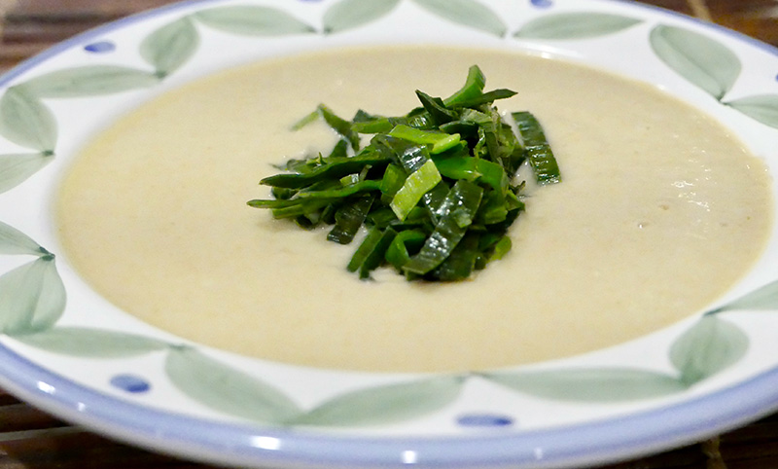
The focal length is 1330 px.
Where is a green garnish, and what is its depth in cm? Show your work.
Location: (417, 182)
Opposite edges: (251, 205), (554, 159)
Size in the image = √((554 − 251)² + (205 − 159)²) = 306 px
Physical size ≈ 7.0 cm
Depth = focal length × physical size ÷ size in the image = 1330 × 7.0 ÷ 306 = 30.4 cm
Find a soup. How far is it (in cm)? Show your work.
Location: (299, 285)
Opposite edges: (60, 217), (770, 217)
Size in the image = 770 − 60 = 710 px
Physical size ≈ 16.5 cm
Depth = focal length × physical size ÷ size in the image = 1330 × 16.5 ÷ 710 = 30.9 cm
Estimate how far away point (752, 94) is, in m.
0.35
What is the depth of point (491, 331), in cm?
27.4
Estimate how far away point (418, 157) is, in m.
0.30
